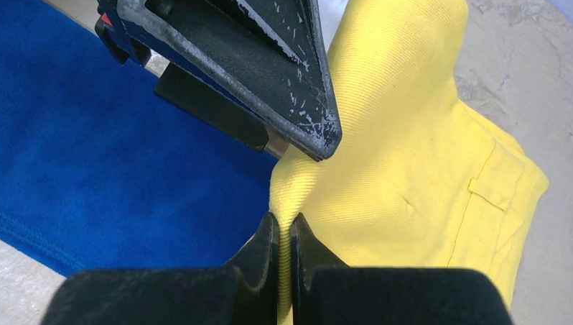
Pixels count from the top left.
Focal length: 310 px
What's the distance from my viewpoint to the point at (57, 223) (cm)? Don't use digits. Twenty-one centimetres.
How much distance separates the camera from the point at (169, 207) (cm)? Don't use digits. Twenty-three centimetres.
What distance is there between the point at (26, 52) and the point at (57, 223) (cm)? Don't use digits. Thirteen centimetres.
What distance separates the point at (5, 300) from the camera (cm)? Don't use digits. Twenty centimetres.
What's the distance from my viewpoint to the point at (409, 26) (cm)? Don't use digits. Sixteen centimetres.
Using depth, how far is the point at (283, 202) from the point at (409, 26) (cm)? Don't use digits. Eleven centimetres.
